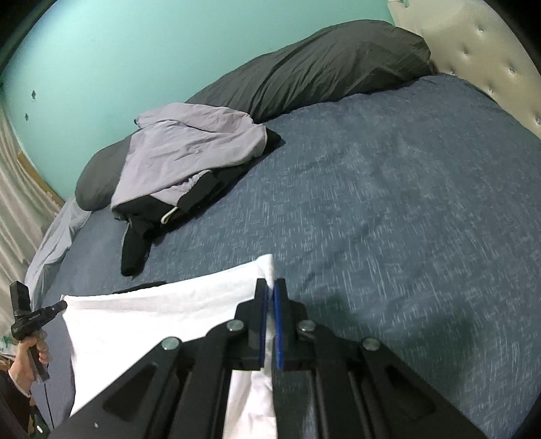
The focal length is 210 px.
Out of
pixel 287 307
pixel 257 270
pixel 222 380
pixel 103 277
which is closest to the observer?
pixel 222 380

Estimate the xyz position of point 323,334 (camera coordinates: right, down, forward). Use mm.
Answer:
(22, 41, 74)

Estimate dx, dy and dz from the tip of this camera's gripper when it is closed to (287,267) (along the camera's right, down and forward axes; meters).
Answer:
(0.021, 0.007, 0.114)

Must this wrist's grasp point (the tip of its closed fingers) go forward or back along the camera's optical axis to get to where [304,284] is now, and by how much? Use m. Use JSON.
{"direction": "forward", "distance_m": 0.090}

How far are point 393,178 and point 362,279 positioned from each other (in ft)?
0.55

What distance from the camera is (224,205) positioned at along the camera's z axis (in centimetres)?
38.4

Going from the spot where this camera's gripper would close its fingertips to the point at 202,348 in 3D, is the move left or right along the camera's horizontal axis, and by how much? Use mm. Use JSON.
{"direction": "left", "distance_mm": 26}

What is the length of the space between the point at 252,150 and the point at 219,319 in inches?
14.84

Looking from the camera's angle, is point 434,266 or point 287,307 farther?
point 434,266

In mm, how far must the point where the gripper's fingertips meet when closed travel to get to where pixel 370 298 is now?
113

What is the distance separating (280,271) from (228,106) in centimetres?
58.0

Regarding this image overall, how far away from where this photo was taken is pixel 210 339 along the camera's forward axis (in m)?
0.07

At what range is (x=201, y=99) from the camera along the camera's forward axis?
0.64 m

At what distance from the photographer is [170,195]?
1.282ft

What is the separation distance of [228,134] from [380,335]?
50.0 cm

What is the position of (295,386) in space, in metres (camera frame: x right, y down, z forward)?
(0.024, 0.146, 0.152)

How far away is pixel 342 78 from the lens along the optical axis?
1.517ft

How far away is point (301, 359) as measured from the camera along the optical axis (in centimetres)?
6.5

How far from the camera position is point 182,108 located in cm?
57.8

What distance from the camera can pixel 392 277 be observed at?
18.0 centimetres

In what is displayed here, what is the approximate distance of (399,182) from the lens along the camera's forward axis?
0.25 metres

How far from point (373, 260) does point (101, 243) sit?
81.3 cm

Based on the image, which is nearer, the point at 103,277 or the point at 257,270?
the point at 257,270

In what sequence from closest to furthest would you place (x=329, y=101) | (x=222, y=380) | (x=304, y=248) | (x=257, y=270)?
(x=222, y=380) → (x=257, y=270) → (x=304, y=248) → (x=329, y=101)

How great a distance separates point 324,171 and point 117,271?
1.669 ft

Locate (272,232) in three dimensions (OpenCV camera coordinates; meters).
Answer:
(0.004, 0.001, 0.293)
